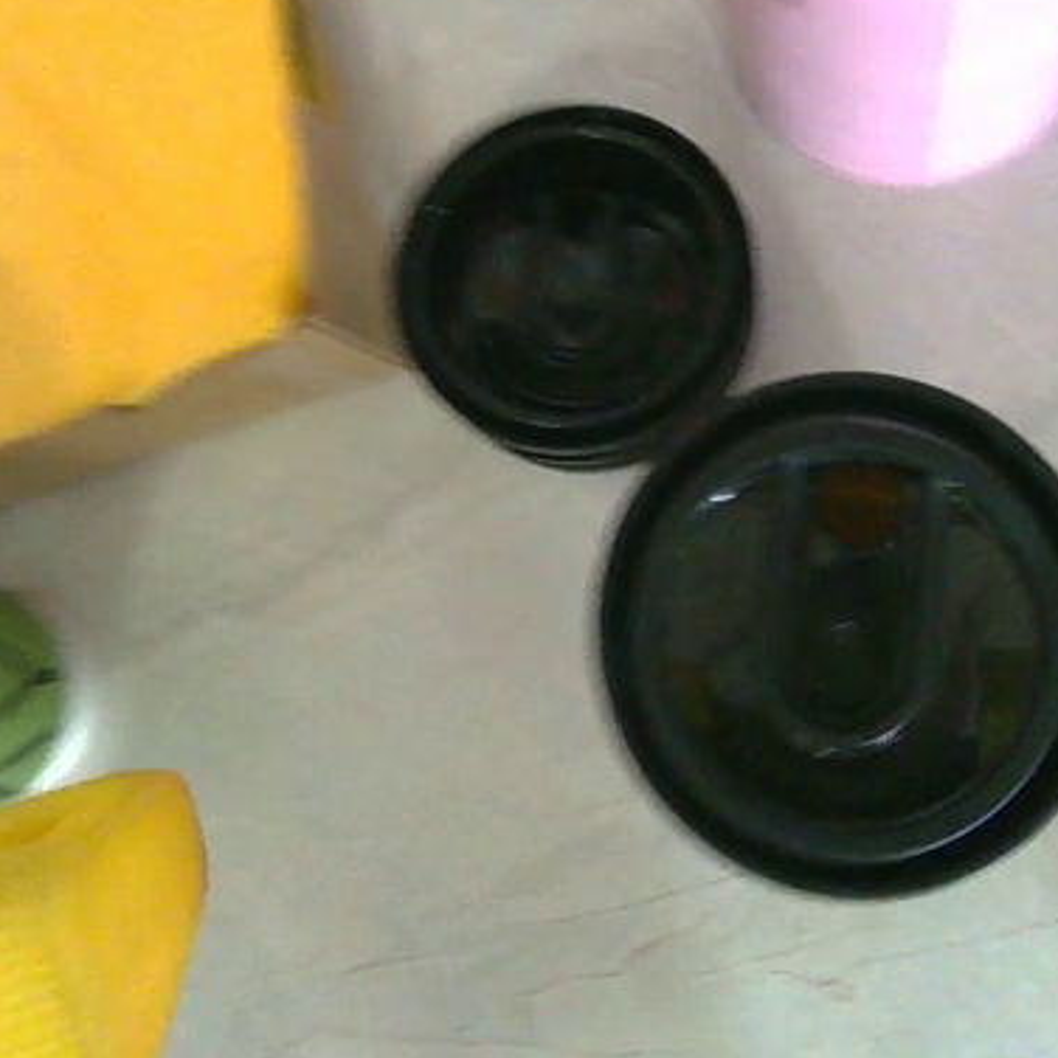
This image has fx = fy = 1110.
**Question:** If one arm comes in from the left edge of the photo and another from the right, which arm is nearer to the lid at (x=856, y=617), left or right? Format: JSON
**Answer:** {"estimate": "right"}

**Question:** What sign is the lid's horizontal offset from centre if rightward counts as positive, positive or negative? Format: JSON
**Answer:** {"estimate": "positive"}

